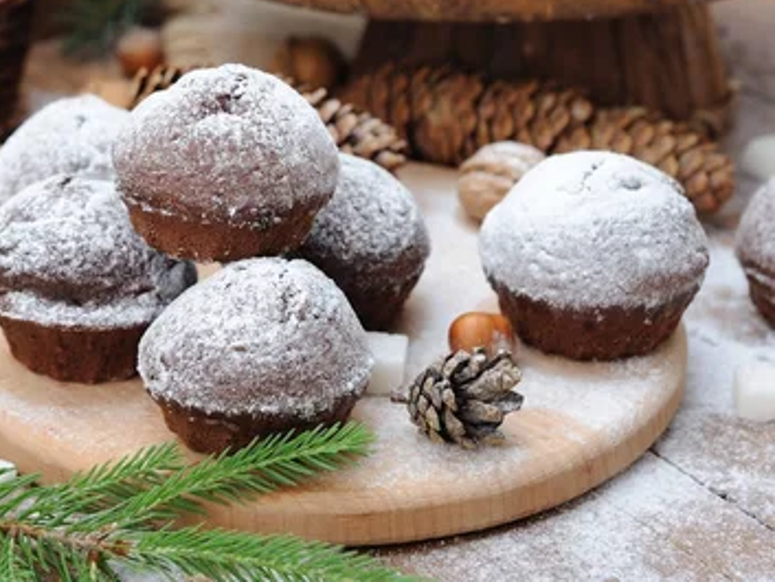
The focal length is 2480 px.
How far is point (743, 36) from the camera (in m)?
1.083
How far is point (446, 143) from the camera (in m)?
0.936
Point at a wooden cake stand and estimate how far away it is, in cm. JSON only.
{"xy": [396, 468], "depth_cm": 74.0}
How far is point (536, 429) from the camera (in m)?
0.758
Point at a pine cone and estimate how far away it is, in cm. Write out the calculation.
Pixel: (538, 121)
Endpoints: (350, 86), (732, 165)
Size in the image = √((732 − 350)² + (165 − 86)²) = 390 px
Physical size ≈ 14.6 cm
Distance = focal length × physical size ÷ size in the image = 2480 × 14.6 ÷ 390 = 92.8 cm
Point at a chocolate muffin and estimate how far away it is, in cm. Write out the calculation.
Pixel: (255, 354)
Endpoints: (143, 381), (361, 330)
Size in the image = √((361 − 143)² + (381 − 330)²) = 224 px
Physical size ≈ 6.5 cm
Distance = focal length × physical size ÷ size in the image = 2480 × 6.5 ÷ 224 = 72.0 cm
